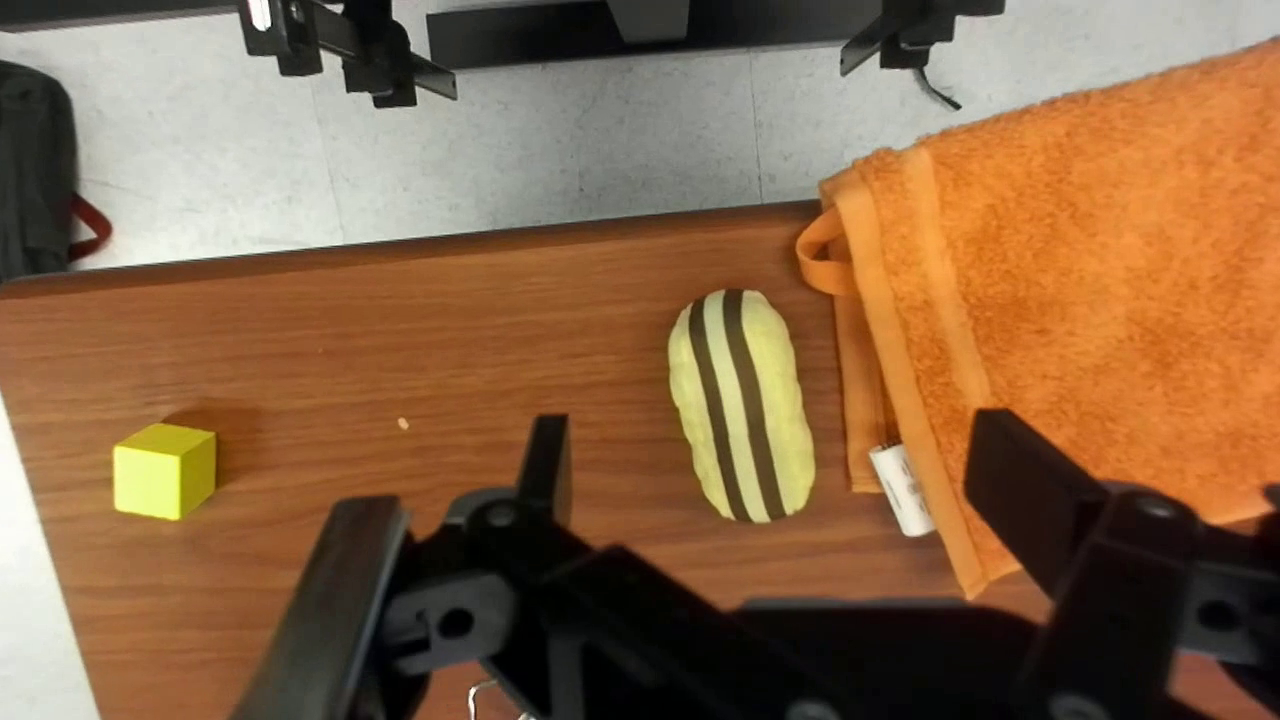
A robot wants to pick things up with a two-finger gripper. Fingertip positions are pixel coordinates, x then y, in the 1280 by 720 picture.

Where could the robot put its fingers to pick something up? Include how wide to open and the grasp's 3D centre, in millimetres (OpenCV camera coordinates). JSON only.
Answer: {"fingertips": [[171, 408], [178, 522]], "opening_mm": 56, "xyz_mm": [-214, 47, 336]}

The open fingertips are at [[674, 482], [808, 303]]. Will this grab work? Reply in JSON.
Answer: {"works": true}

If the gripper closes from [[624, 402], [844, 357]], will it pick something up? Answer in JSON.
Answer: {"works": true}

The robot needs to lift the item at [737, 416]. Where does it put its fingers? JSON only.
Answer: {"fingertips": [[650, 413], [823, 376]]}

